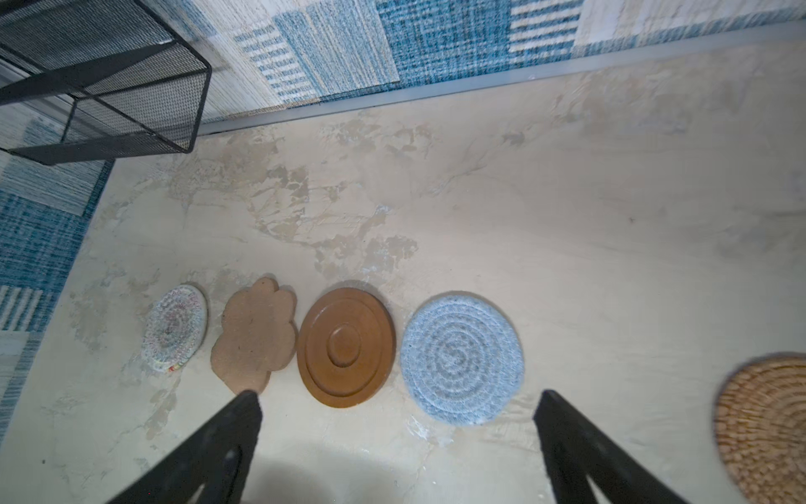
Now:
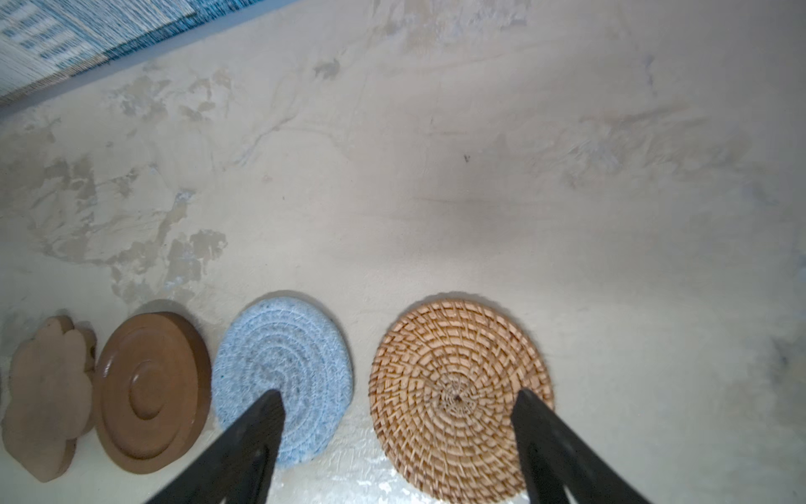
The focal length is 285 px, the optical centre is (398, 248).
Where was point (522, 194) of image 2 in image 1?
[680, 254]
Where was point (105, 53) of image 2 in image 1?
[320, 97]
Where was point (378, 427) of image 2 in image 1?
hidden
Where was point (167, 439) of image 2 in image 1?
[358, 385]
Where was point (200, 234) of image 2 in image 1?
[395, 238]
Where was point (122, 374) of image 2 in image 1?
[323, 330]
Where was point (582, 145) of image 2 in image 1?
[734, 227]
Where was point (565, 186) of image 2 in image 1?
[718, 254]
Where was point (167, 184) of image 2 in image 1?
[370, 198]
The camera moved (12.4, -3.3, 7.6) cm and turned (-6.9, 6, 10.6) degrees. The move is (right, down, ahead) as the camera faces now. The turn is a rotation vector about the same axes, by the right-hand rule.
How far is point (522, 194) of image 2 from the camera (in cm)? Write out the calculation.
Match in image 1: (680, 254)
Lens distortion: small
Corrected for the turn = (680, 254) rotated by (6.9, -6, -10.6) degrees = (624, 175)
Disparity in x = 624 − 522 = 102 px
Pixels from centre = 624 − 398 = 226 px
Depth = (focal length × move right − pixels from centre × move ahead) ÷ disparity = (285 × 12.4 − 226 × 7.6) ÷ 102 = (3534 − 1717.6) ÷ 102 = 1816.4 ÷ 102 = 17.8 cm
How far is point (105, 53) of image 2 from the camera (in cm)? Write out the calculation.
Match in image 1: (320, 97)
Lens distortion: small, but non-square pixels can throw off triangulation
Depth ≈ 31.7 cm
